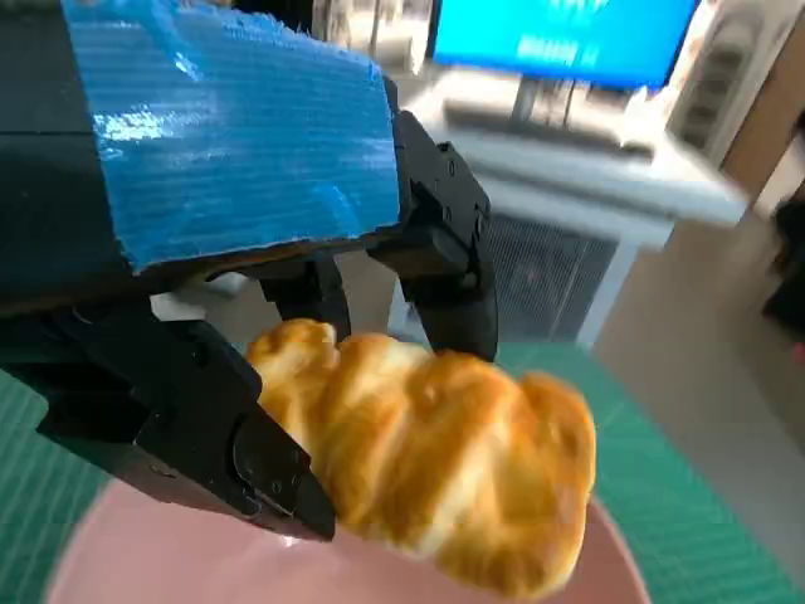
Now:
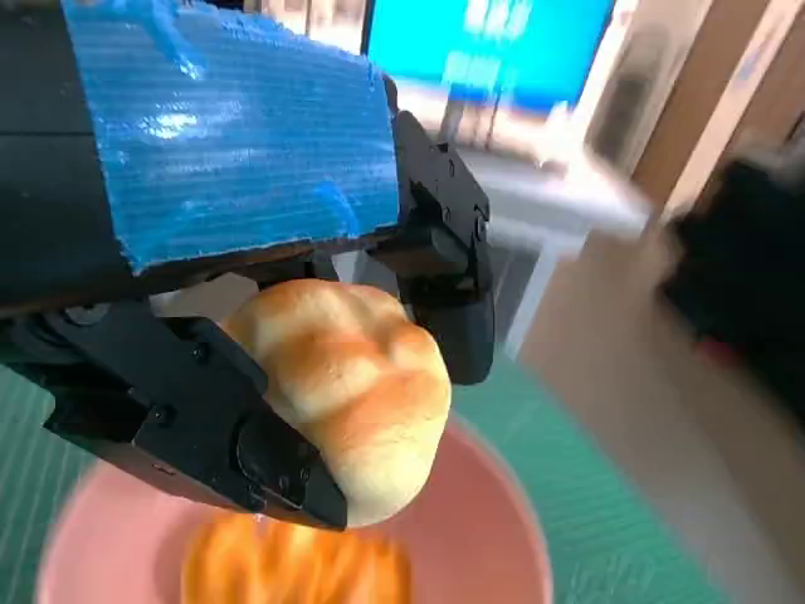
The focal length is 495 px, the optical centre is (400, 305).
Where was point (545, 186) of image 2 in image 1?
[625, 171]
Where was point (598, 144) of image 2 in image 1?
[681, 132]
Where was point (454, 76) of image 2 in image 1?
[527, 59]
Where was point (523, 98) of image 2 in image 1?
[603, 80]
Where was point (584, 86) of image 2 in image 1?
[674, 63]
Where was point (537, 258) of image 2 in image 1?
[615, 249]
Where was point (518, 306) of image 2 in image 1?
[592, 302]
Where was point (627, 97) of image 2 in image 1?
[716, 80]
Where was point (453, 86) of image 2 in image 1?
[526, 69]
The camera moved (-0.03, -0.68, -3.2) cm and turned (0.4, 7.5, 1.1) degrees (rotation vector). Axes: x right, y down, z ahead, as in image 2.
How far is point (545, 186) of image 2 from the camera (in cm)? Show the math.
Match in image 1: (625, 171)
Lens distortion: small
Corrected for the turn = (625, 171) rotated by (-0.4, -7.5, -1.1) degrees = (548, 178)
Parallax in y = 178 - 186 = -8 px, too small to triangulate
Depth ≈ 98.1 cm
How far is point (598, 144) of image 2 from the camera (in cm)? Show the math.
Match in image 1: (681, 132)
Lens distortion: small
Corrected for the turn = (681, 132) rotated by (-0.4, -7.5, -1.1) degrees = (597, 142)
Parallax in y = 142 - 144 = -2 px, too small to triangulate
Depth ≈ 444.3 cm
